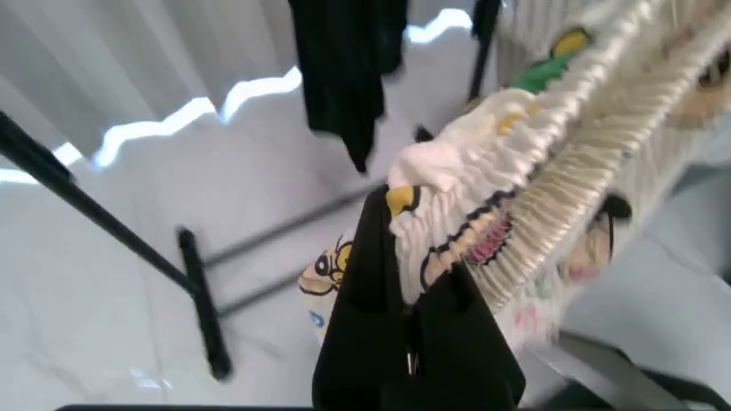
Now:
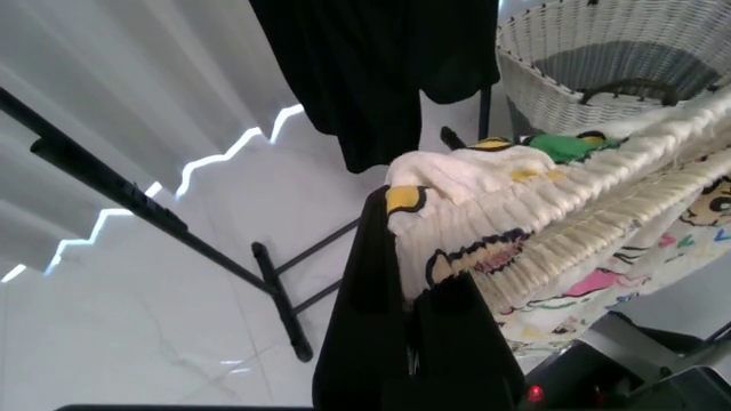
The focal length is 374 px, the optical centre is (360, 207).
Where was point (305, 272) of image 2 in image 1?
[239, 271]
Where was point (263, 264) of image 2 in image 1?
[189, 255]
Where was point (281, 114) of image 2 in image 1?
[237, 87]
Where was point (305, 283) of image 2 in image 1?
[237, 284]
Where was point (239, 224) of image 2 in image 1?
[167, 207]
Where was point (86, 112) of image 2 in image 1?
out of view
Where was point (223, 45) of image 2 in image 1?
out of view
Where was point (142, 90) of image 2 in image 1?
[61, 21]
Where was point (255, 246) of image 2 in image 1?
[182, 233]
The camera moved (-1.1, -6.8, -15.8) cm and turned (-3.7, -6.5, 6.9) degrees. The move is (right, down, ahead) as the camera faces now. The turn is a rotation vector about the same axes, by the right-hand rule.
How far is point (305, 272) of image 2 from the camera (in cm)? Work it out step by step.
Same point in image 1: (239, 271)
Lens distortion: small
Corrected for the turn = (239, 271) rotated by (3.7, 6.5, -6.9) degrees = (292, 256)
Parallax in y = 256 - 272 = -16 px
Pixels from centre = 256 - 207 = 49 px
Depth = (focal length * move down - pixels from centre * move ahead) / parallax = (374 * (-6.8) - 49 * (-15.8)) / (-16) = (-2543.2 - (-774.2)) / (-16) = -1769 / (-16) = 110.6 cm
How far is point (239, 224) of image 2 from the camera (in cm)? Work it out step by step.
Same point in image 1: (167, 207)
Lens distortion: small
Corrected for the turn = (167, 207) rotated by (3.7, 6.5, -6.9) degrees = (218, 203)
Parallax in x = 218 - 239 = -21 px
Pixels from centre = 218 - 360 = -142 px
Depth = (focal length * move right - pixels from centre * move ahead) / parallax = (374 * (-1.1) - (-142) * (-15.8)) / (-21) = (-411.4 - 2243.6) / (-21) = -2655 / (-21) = 126.4 cm
